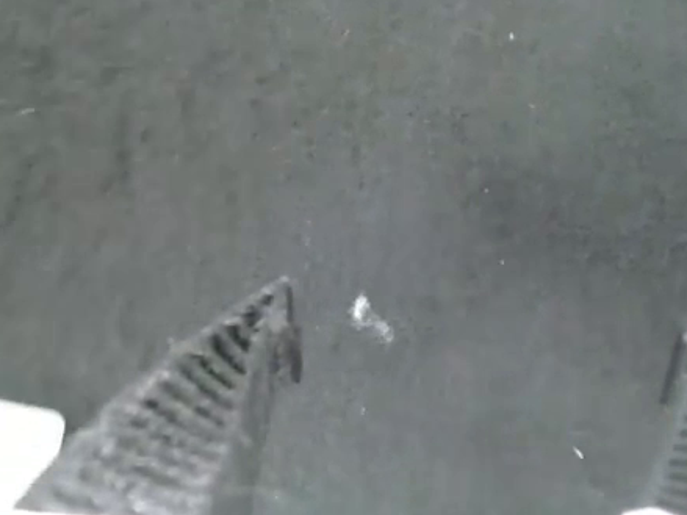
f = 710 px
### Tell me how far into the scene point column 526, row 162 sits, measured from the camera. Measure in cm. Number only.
20

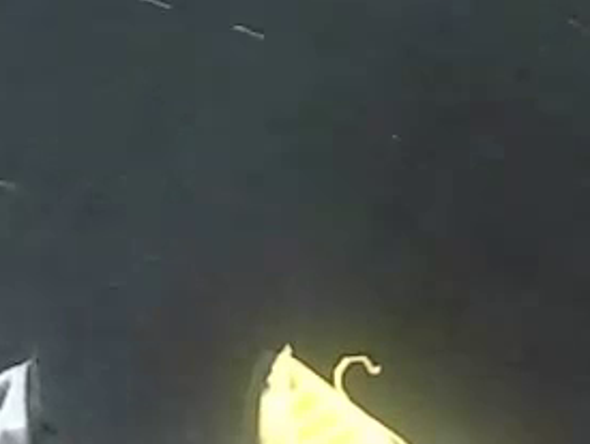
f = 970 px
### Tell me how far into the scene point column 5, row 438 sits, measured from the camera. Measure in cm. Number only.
11

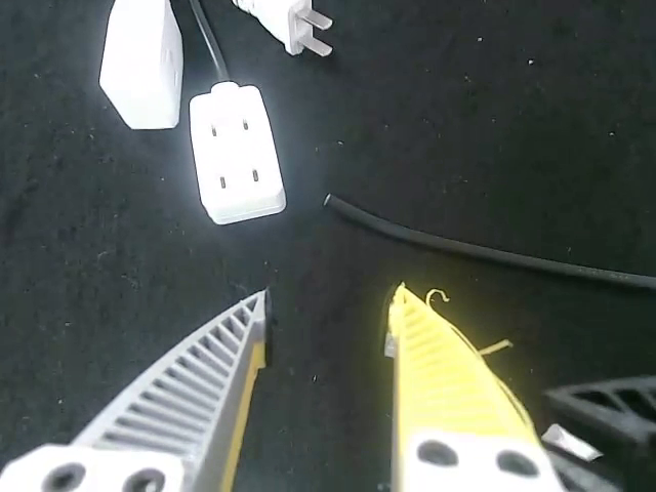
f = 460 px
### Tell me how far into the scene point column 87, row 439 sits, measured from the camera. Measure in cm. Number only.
7

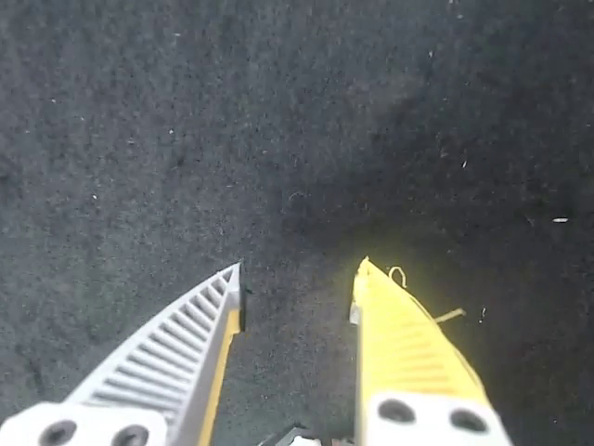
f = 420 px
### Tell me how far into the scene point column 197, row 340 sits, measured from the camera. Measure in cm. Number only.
9

